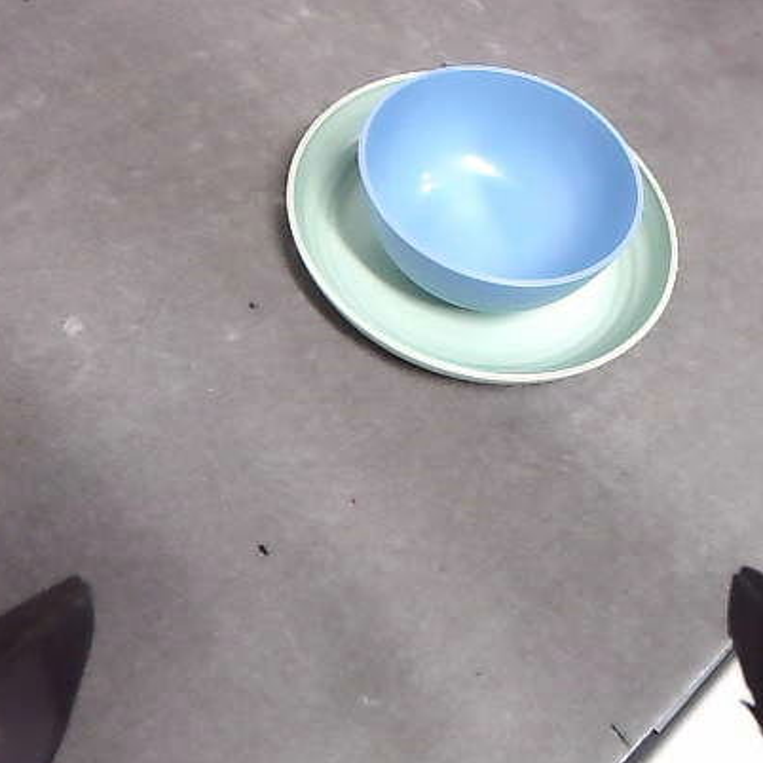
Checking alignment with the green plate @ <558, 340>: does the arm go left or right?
Right for the green plate @ <558, 340>.
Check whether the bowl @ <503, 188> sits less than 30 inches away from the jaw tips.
yep
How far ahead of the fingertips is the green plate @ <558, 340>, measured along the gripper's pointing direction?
11.9 inches.
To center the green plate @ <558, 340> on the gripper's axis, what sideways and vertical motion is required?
Move the gripper 2.8 inches right and 2.1 inches down.
